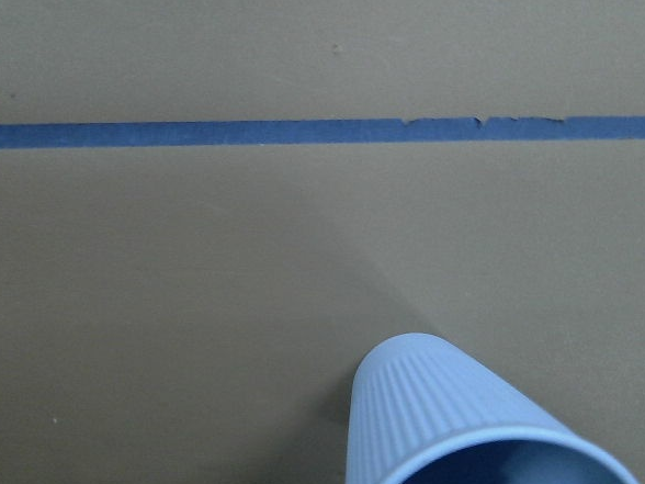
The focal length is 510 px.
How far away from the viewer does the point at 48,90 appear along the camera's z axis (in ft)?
0.679

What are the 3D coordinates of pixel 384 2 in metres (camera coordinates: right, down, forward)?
(0.025, -0.097, 0.208)

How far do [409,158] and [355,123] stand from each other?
0.027 m

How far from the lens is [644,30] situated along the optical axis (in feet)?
0.705

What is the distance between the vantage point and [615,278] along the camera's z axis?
231 mm

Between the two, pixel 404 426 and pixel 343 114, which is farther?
pixel 343 114

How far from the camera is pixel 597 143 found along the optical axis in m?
0.221

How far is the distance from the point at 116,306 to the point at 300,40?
0.451 feet

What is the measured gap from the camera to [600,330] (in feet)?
0.769

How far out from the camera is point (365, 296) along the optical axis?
0.227 meters

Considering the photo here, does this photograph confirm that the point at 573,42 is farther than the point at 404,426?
Yes

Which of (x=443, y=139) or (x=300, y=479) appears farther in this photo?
(x=300, y=479)

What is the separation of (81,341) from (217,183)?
9.3 cm

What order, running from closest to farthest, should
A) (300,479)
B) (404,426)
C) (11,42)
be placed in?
(404,426) < (11,42) < (300,479)

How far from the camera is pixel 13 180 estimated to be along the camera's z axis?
0.212 meters

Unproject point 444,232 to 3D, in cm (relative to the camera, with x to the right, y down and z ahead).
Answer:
(5.4, -0.4, 22.4)

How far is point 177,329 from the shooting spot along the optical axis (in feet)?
0.738

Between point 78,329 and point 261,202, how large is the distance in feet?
0.322

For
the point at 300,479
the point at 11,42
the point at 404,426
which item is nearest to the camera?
the point at 404,426

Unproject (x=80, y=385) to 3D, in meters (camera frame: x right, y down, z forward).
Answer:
(-0.108, 0.064, 0.227)

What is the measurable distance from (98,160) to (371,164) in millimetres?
114

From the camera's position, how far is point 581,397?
0.239 metres

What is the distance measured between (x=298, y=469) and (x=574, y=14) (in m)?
0.233
